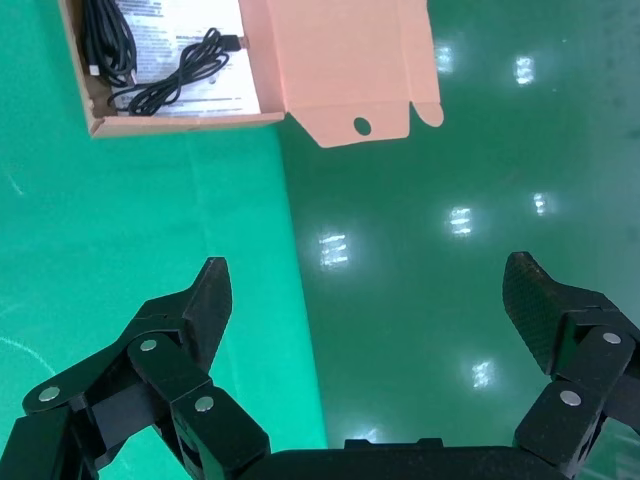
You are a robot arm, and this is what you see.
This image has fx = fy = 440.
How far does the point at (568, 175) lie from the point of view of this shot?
75.2cm
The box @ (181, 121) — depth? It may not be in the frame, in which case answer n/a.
40.9cm
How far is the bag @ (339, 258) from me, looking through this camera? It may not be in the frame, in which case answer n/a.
n/a
